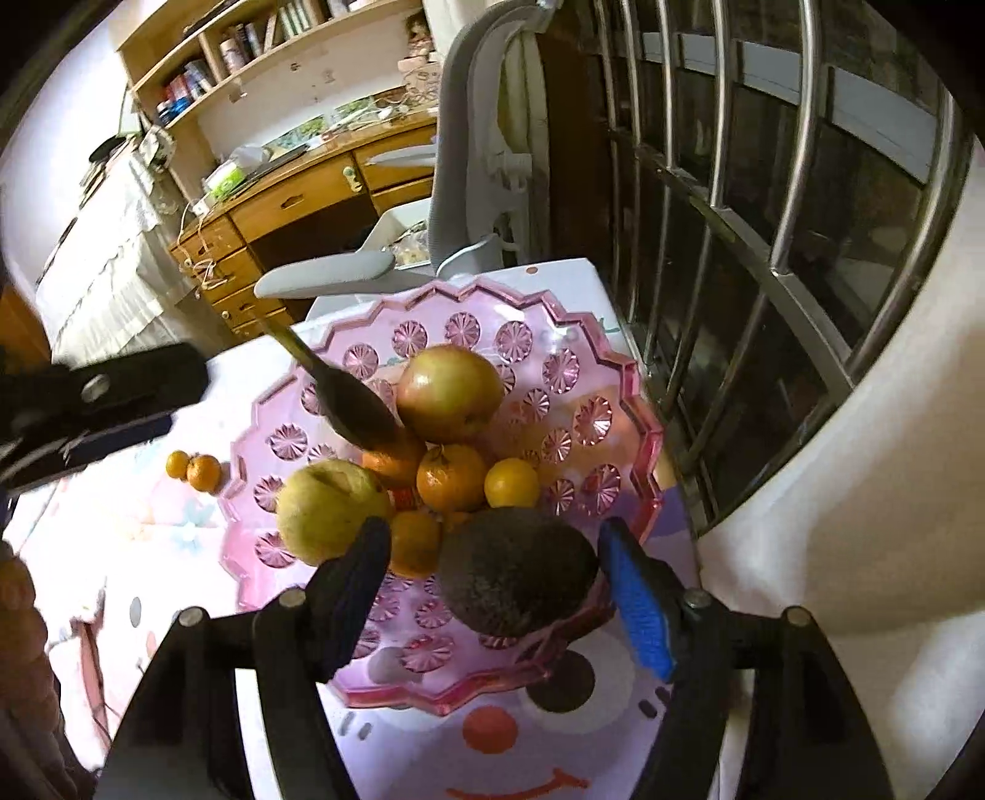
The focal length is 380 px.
1. Rebuilding this photo as paper cutout layers, should the grey office chair @ x=486, y=154 be placed behind the reddish apple @ x=449, y=394?
yes
2. After rotating the image 360 degrees, does the yellow-green apple @ x=329, y=507 appear to the left of the grey office chair @ x=486, y=154?
yes
3. If a sonar at the camera pinged, whose echo would come back last, the grey office chair @ x=486, y=154 or the reddish apple @ x=449, y=394?
the grey office chair
4. To line the yellow-green apple @ x=329, y=507 up horizontally with the grey office chair @ x=486, y=154 in the image, which way should it slide, left or right?
right
